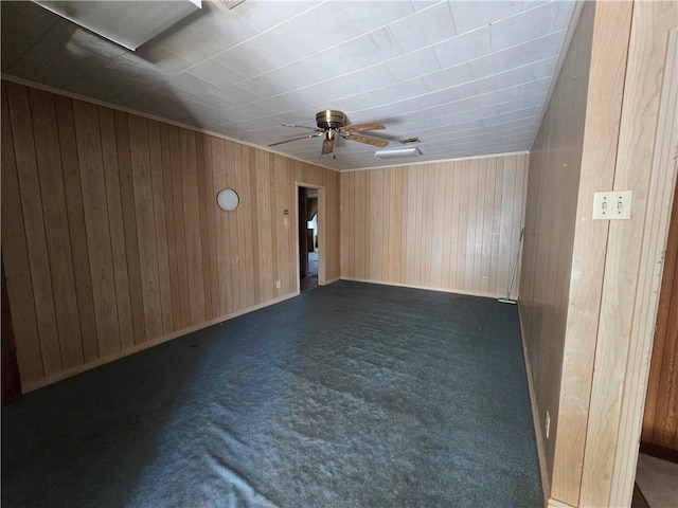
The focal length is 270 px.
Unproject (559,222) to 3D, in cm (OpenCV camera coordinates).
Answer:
(117, -17, 145)

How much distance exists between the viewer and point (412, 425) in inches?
67.1

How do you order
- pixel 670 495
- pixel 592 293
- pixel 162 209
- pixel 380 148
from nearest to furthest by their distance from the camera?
pixel 592 293 < pixel 670 495 < pixel 162 209 < pixel 380 148

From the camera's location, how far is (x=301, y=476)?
4.49 ft

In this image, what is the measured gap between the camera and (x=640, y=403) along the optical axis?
1.04m

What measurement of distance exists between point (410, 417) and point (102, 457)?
178cm

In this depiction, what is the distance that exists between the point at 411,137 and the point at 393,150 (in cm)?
56

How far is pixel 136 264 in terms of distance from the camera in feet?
8.75

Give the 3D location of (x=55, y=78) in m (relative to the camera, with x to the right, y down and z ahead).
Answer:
(-2.04, -1.26, 1.97)

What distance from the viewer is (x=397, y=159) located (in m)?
4.45

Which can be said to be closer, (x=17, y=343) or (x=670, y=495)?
(x=670, y=495)

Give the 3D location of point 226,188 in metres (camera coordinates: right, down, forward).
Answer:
(-1.42, -0.82, 3.44)

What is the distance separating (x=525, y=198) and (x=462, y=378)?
10.1ft

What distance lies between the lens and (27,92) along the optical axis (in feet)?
6.55

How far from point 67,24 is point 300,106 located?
1.48m

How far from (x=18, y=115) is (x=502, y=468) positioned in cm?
384

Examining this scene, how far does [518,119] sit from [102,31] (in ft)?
10.8

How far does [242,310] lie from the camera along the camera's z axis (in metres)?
3.75

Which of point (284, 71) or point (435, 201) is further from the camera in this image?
point (435, 201)

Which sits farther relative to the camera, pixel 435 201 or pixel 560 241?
pixel 435 201

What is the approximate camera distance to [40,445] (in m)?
1.58

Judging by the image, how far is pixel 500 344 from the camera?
2.77 m

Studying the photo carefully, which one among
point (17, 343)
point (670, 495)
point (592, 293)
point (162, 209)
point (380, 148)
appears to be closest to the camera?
point (592, 293)
